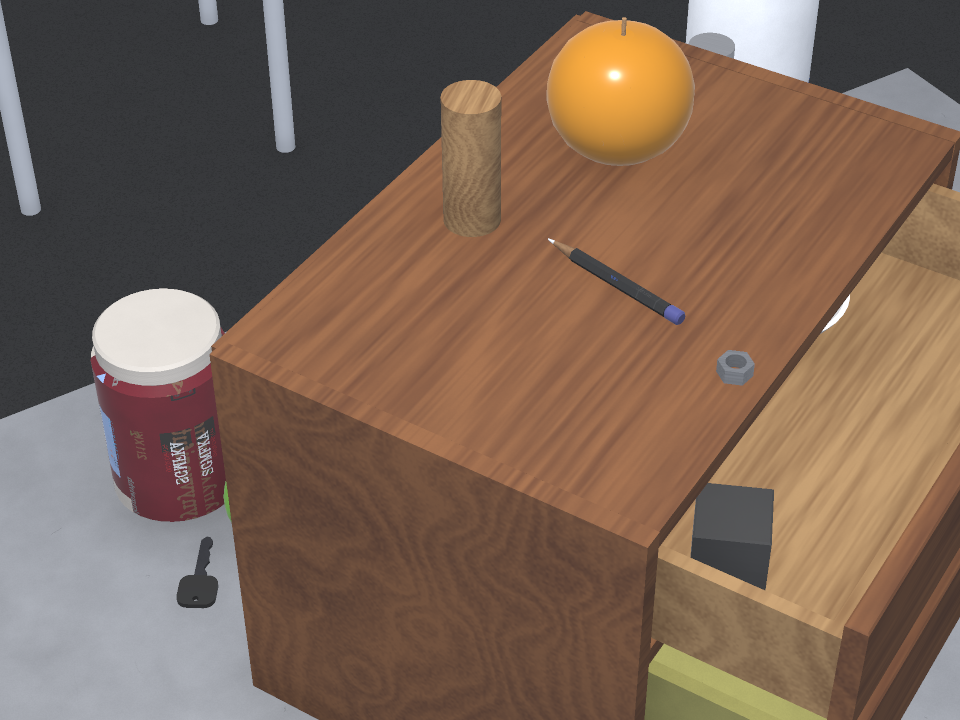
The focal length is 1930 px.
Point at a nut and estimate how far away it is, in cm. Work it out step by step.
Pixel: (738, 362)
Edge pixels: (717, 365), (753, 369)
Apparent size = √((753 − 717)² + (369 − 365)²) = 36 px
Actual size ≈ 1.8 cm
Depth = focal length × actual size ÷ apparent size = 1930 × 1.8 ÷ 36 = 96.5 cm
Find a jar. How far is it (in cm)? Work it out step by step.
Pixel: (160, 403)
Edge pixels: (157, 289), (159, 520)
Apparent size = √((159 − 157)² + (520 − 289)²) = 231 px
Actual size ≈ 15.0 cm
Depth = focal length × actual size ÷ apparent size = 1930 × 15.0 ÷ 231 = 125.3 cm
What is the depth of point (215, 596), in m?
1.20
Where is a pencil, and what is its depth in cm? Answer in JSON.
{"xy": [622, 283], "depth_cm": 100.6}
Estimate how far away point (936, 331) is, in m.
1.11
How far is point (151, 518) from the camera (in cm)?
124.5
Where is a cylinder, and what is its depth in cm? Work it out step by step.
Pixel: (471, 157)
Edge pixels: (471, 80), (471, 236)
Apparent size = 236 − 80 = 156 px
Actual size ≈ 8.6 cm
Depth = focal length × actual size ÷ apparent size = 1930 × 8.6 ÷ 156 = 106.4 cm
